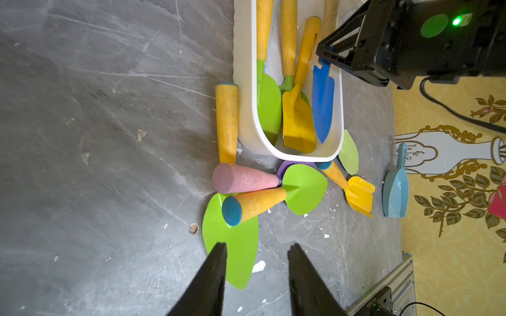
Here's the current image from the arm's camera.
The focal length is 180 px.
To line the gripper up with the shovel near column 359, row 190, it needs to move 9.0 inches to the right.
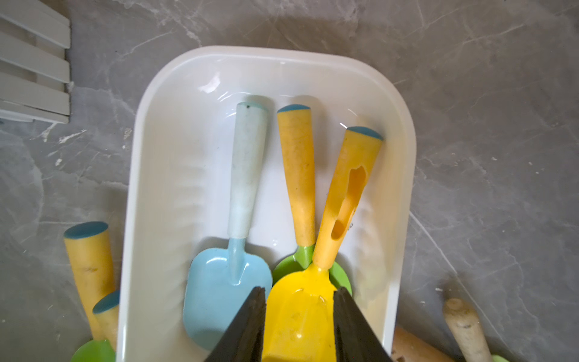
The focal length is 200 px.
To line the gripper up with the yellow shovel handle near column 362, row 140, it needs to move 1.8 inches to the right.
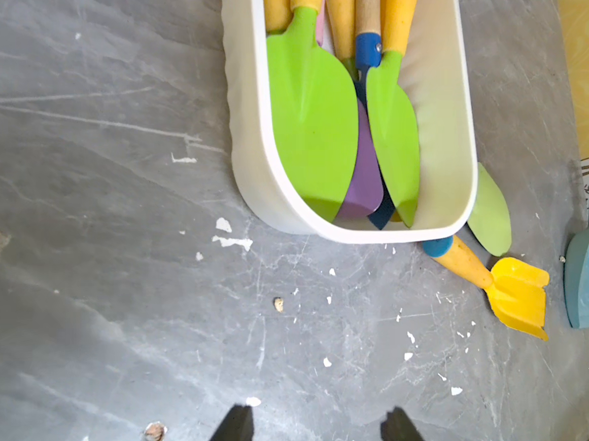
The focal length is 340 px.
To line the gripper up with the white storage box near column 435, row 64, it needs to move 3.7 inches to the right.
